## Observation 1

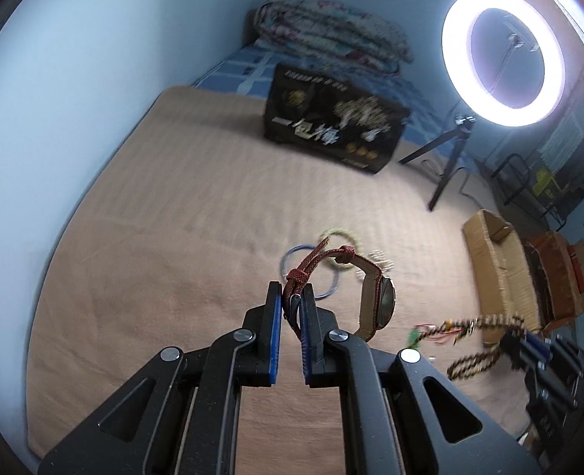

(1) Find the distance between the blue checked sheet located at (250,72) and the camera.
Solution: 24.0 inches from the camera.
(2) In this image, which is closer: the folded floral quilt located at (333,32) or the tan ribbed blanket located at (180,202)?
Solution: The tan ribbed blanket.
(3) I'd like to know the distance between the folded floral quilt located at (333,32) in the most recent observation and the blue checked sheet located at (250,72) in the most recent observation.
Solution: Roughly 19.2 inches in a straight line.
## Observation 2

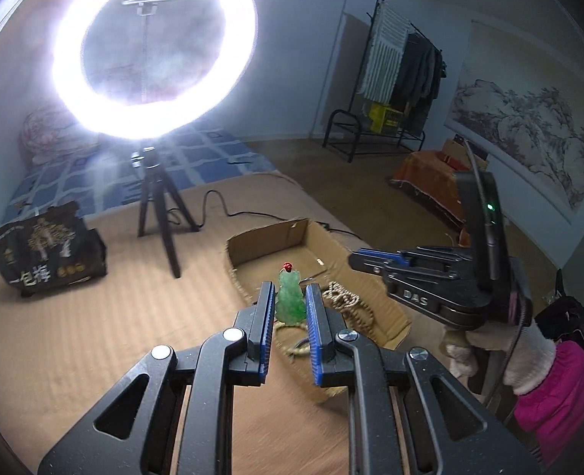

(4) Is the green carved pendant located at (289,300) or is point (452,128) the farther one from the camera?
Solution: That would be point (452,128).
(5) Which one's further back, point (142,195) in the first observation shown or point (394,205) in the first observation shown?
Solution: The farther one is point (394,205) in the first observation shown.
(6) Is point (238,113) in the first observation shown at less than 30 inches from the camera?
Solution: yes
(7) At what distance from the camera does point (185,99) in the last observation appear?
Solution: Its depth is about 9.1 inches.
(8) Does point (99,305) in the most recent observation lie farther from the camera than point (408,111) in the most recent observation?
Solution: no
